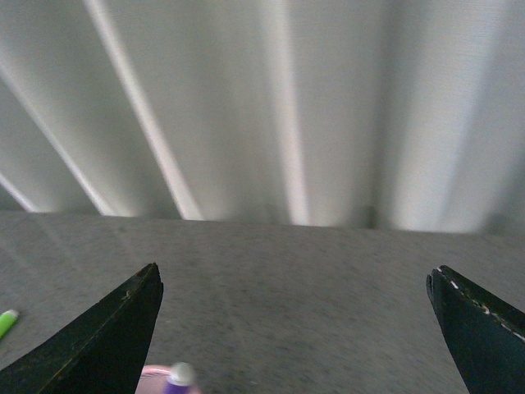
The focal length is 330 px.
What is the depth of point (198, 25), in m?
0.318
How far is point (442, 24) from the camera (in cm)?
24.5
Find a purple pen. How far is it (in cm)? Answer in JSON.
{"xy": [177, 377], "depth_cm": 20.4}
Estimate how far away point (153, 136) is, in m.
0.362
